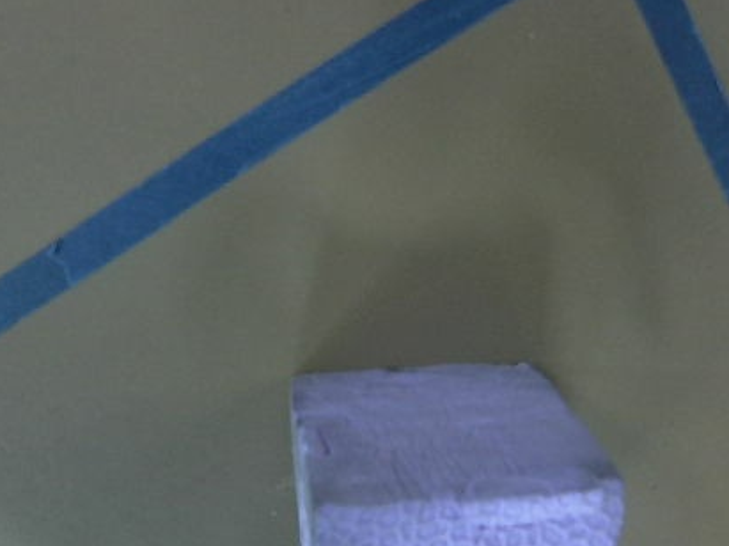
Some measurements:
Where along the depth axis is the point at <307, 435>, counting from the camera? Measure in m.
=> 0.162 meters.
From where this photo was taken, how far away is the point at <270, 94>? Measure in m.
=> 0.181 meters.
Given the point at <96, 25> and the point at <550, 373>, return the one farther from the camera.
=> The point at <550, 373>.
